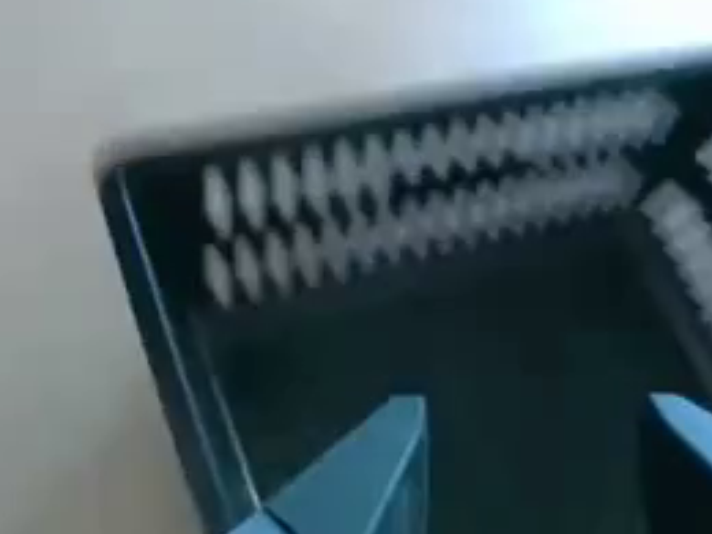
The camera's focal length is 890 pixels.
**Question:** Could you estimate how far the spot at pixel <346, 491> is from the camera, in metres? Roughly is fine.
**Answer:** roughly 0.08 m

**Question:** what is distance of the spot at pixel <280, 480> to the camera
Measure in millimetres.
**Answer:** roughly 190 mm

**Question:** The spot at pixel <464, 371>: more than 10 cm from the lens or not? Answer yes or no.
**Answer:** yes

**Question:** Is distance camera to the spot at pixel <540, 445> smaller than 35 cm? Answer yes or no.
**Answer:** yes

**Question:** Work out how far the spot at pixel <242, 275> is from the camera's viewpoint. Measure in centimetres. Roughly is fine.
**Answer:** roughly 20 cm

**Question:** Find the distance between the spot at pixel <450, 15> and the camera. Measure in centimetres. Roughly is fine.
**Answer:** roughly 27 cm

